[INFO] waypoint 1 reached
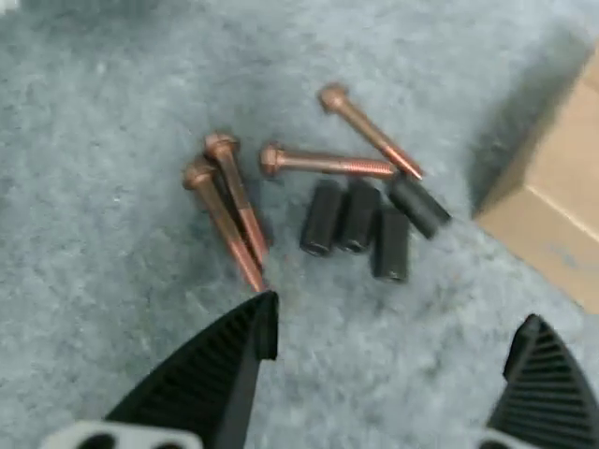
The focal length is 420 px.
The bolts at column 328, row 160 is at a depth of 22.9 centimetres.
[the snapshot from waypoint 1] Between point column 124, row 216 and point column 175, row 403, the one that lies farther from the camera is point column 124, row 216.
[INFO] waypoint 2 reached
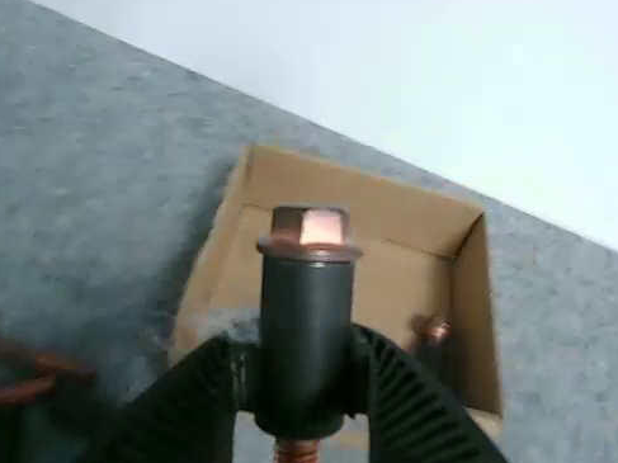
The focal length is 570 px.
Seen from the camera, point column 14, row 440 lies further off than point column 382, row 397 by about 15.5 centimetres.
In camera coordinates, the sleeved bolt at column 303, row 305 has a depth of 11.1 centimetres.
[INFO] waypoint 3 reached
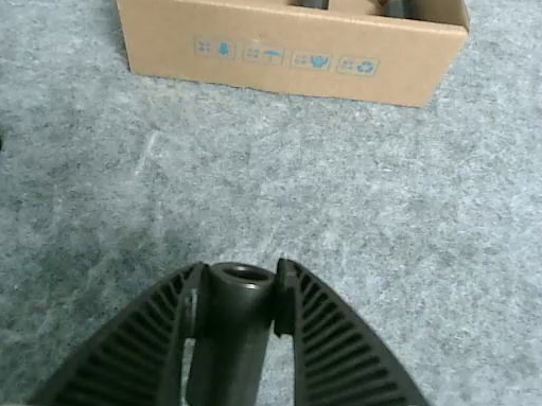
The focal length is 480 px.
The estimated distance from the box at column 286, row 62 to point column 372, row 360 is 16.3 centimetres.
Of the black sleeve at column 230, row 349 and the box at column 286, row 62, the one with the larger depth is the box.
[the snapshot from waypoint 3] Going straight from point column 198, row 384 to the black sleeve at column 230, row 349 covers 1.4 centimetres.
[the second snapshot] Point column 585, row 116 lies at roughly 39.5 centimetres from the camera.
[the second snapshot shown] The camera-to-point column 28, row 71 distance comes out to 44.8 centimetres.
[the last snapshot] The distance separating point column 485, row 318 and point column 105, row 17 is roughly 23.7 centimetres.
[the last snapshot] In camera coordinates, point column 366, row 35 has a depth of 20.8 centimetres.
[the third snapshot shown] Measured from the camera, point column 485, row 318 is 19.9 centimetres away.
